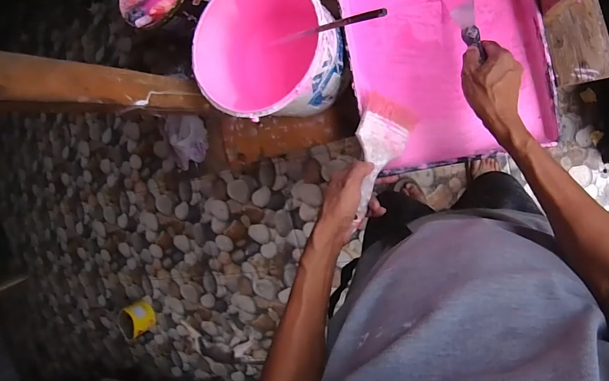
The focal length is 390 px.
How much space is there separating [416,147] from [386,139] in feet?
0.183

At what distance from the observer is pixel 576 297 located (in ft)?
0.886

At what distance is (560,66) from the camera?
477 mm

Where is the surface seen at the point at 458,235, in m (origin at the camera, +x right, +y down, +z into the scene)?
(0.151, 0.046, 0.363)

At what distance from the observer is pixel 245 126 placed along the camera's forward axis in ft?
2.163

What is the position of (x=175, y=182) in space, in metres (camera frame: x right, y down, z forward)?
(-0.570, -0.026, 1.640)

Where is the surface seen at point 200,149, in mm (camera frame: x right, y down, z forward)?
(-180, -65, 650)

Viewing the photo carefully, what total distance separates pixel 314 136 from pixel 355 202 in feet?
0.643

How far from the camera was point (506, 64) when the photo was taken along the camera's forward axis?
364 mm

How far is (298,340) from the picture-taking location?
406mm

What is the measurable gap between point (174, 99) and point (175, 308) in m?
1.474

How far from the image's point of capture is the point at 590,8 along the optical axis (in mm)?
439

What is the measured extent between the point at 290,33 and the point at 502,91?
0.310 m

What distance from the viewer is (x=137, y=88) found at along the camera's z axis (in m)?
0.452

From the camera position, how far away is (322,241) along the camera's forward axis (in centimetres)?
44.1

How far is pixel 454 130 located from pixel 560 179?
0.209 meters

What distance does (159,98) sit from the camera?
19.84 inches

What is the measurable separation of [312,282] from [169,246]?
141.1 centimetres
